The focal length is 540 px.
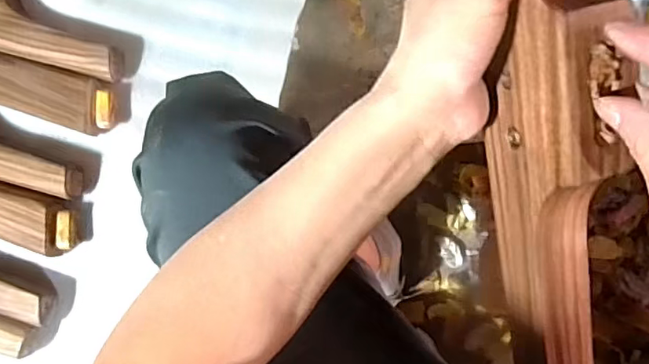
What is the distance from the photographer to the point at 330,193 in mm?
293

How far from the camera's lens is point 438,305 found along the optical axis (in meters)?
0.779

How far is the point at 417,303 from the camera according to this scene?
786 millimetres

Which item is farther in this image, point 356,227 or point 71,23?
point 71,23

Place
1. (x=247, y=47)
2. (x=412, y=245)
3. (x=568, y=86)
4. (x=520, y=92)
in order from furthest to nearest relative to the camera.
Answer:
(x=412, y=245)
(x=247, y=47)
(x=520, y=92)
(x=568, y=86)

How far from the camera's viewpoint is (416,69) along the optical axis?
27.2 centimetres

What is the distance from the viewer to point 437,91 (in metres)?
0.272

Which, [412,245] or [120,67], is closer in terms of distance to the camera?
[120,67]

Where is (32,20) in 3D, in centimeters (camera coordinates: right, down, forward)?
(-36.9, -20.4, 67.6)

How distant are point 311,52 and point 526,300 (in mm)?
587

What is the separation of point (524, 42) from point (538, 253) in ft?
0.388

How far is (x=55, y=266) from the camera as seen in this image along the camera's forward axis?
2.255 feet

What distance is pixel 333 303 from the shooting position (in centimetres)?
38.8

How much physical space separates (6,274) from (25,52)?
283 mm

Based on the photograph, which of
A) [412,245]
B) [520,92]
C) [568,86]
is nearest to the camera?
[568,86]

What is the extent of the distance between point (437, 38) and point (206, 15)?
482 mm

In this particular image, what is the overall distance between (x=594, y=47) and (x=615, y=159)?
0.055 metres

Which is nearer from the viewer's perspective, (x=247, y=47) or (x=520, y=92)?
(x=520, y=92)

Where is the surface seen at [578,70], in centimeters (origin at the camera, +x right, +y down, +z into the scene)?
(11.4, -5.0, 24.9)

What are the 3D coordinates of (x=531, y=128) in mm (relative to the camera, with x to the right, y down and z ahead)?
(106, -28, 284)

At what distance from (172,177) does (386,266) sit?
39.0 cm

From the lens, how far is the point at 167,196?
0.352 m

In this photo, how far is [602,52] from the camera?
249mm
